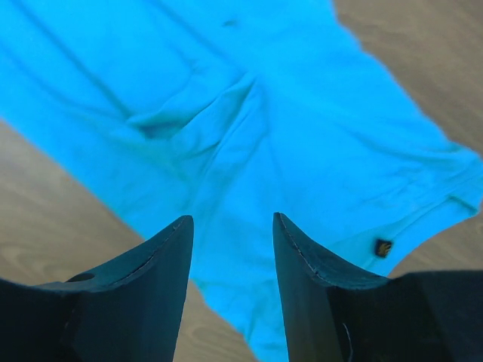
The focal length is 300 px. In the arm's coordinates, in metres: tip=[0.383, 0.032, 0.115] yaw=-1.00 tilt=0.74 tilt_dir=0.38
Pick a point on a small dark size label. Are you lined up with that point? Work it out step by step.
Small dark size label: at (383, 245)
Where the gripper would land if it went straight down: (217, 191)
Offset right in the picture ≈ 0.145 m
Offset up in the picture ≈ -0.055 m
Picture right, in the arm's axes = (cos(yaw), sin(yaw)) = (cos(-1.00), sin(-1.00)) = (0.540, -0.841)
Picture up, in the arm's axes = (-sin(yaw), cos(yaw)) = (0.841, 0.540)
Move = offset right * picture right + offset up * picture up = 0.145 * (0.540, -0.841) + (-0.055) * (0.841, 0.540) = (0.032, -0.152) m
New position = tip + move = (0.383, 0.032) + (0.032, -0.152) = (0.415, -0.120) m
Distance to move = sqrt(0.032^2 + (-0.152)^2) = 0.155 m
Lined up (within 0.02 m)? 0.155 >= 0.02, so no
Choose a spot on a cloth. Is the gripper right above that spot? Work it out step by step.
Cloth: at (230, 113)
Where the gripper would land if it went straight down: (217, 191)
Offset right in the picture ≈ 0.010 m
Offset up in the picture ≈ 0.059 m
Picture right, in the arm's axes = (cos(yaw), sin(yaw)) = (cos(-1.00), sin(-1.00)) = (0.540, -0.841)
Picture up, in the arm's axes = (-sin(yaw), cos(yaw)) = (0.841, 0.540)
Move = offset right * picture right + offset up * picture up = 0.010 * (0.540, -0.841) + 0.059 * (0.841, 0.540) = (0.055, 0.023) m
New position = tip + move = (0.383, 0.032) + (0.055, 0.023) = (0.438, 0.055) m
Distance to move = sqrt(0.055^2 + 0.023^2) = 0.060 m
Lined up (within 0.02 m)? 0.060 >= 0.02, so no
